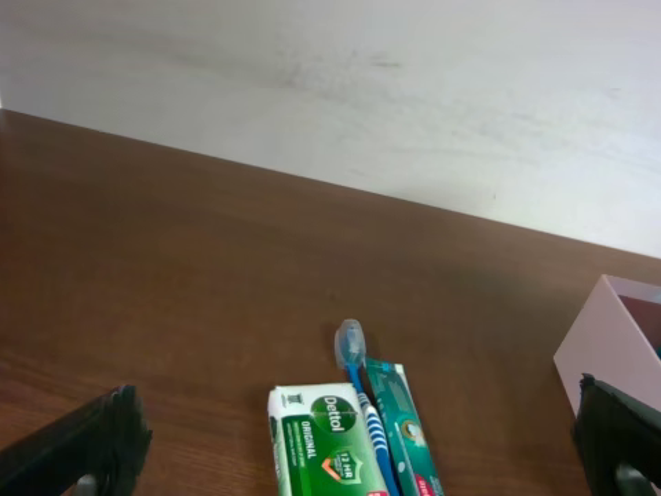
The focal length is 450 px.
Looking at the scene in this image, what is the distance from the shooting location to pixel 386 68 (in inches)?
21.41

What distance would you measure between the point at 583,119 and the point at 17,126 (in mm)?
730

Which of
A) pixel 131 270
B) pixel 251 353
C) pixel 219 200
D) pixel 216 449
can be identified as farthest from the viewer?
pixel 219 200

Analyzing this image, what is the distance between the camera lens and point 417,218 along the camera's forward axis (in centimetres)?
58.2

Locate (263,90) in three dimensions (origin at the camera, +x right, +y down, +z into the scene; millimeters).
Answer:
(-85, -203, 584)

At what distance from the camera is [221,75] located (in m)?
0.584

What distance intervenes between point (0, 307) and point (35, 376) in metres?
0.078

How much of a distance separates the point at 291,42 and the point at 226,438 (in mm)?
458

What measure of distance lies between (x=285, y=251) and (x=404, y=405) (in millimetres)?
217

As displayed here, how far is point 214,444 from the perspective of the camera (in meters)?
0.270

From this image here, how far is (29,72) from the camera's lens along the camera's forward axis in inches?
24.63

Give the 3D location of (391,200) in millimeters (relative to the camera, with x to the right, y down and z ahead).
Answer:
(85, -66, 616)

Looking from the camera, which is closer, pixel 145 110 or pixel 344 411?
pixel 344 411

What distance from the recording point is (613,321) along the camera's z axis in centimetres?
30.6

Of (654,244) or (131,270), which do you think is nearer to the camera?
(131,270)

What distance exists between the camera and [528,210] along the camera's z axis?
60.1cm

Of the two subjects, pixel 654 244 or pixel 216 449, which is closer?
pixel 216 449

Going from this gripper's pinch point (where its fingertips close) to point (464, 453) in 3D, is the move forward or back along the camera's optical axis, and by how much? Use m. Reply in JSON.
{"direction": "forward", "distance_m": 0.194}

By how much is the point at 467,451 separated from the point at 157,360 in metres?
0.220

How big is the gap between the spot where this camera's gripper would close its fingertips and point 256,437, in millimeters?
206

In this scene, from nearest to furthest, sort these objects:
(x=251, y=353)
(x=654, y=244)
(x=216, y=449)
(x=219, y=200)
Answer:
1. (x=216, y=449)
2. (x=251, y=353)
3. (x=219, y=200)
4. (x=654, y=244)

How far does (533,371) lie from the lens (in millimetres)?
367

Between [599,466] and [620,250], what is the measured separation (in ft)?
2.091

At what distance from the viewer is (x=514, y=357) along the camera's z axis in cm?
37.8

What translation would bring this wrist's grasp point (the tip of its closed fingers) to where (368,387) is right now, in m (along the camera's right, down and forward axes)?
(0.021, 0.065, 0.221)

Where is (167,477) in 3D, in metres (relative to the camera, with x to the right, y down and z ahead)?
(-0.088, 0.125, 0.248)

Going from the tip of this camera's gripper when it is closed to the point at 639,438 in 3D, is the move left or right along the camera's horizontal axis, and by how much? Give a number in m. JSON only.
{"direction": "right", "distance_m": 0.045}
